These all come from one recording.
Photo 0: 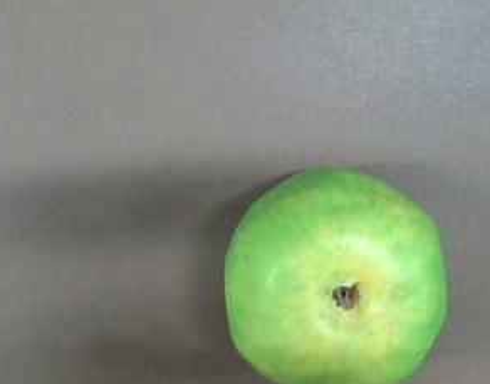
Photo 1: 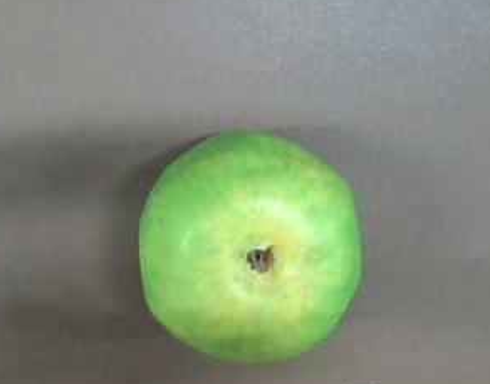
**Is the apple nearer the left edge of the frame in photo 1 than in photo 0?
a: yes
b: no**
a

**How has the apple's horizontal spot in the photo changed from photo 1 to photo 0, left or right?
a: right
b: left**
a

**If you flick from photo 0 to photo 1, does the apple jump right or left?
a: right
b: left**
b

